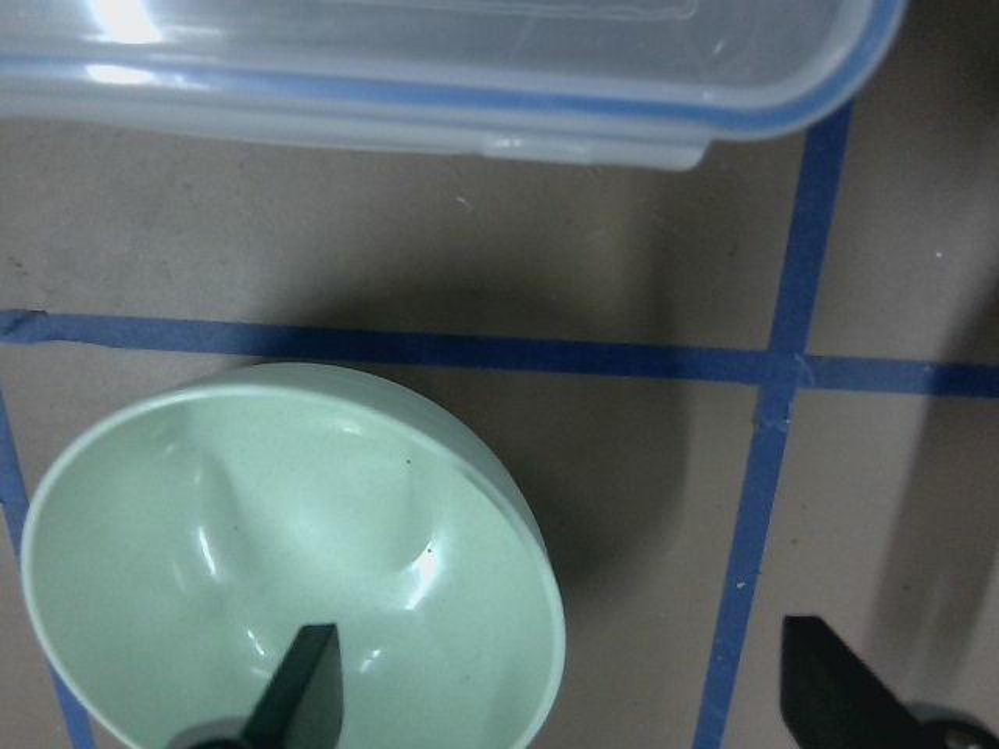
The separation between the fingertips and the green bowl near (255, 503) measures 4.5 inches.
